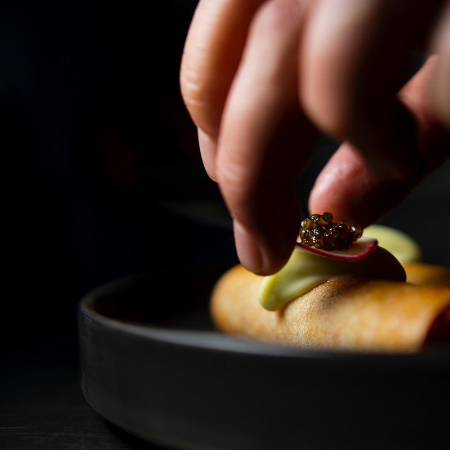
**What's the overall length of the sliced radish (centimeters)?**
2.0 centimetres.

**How far back from the lens is the rolled pastry at (368, 311)?
(A) 45.3 centimetres
(B) 22.2 centimetres**
(B)

